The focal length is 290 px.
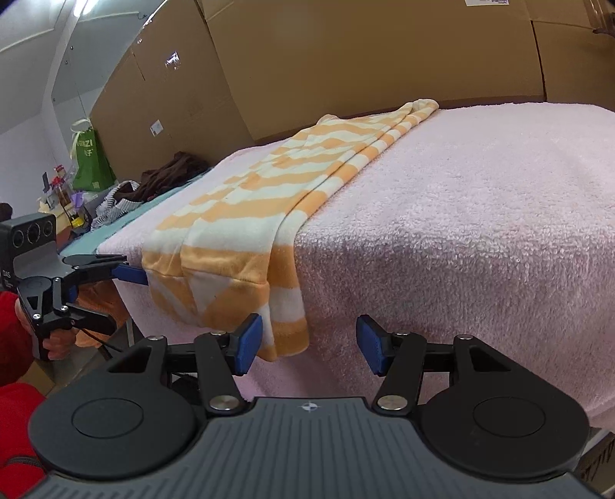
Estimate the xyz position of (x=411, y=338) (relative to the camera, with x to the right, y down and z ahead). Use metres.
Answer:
(0.034, 0.029, 0.090)

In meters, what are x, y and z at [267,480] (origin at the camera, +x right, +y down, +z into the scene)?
(-0.007, 0.038, 0.036)

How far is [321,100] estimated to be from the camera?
47.2cm

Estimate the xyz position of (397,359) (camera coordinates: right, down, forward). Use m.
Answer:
(0.025, 0.031, 0.077)

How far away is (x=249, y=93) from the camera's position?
0.528 meters

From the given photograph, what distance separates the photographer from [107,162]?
3.294 feet

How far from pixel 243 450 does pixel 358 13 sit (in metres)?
0.523

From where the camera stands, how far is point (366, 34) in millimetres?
353

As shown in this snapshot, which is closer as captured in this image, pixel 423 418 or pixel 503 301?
pixel 423 418

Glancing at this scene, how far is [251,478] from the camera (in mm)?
36

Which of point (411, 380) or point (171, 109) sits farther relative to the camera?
point (171, 109)

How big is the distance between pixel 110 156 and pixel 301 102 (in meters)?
0.971

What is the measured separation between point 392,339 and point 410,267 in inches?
1.34

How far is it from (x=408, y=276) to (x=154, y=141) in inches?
36.07

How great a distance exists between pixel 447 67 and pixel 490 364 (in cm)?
44.0

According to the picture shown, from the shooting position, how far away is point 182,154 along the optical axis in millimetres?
731

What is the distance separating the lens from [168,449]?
3.9cm

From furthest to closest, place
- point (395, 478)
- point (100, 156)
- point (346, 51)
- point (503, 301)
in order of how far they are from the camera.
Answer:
point (100, 156)
point (346, 51)
point (503, 301)
point (395, 478)

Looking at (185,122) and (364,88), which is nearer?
(364,88)

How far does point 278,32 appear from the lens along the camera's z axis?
411 millimetres

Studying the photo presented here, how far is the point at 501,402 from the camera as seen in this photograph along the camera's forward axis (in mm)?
49

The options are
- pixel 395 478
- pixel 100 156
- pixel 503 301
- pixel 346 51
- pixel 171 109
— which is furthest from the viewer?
pixel 100 156

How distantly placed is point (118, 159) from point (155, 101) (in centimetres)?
44.7
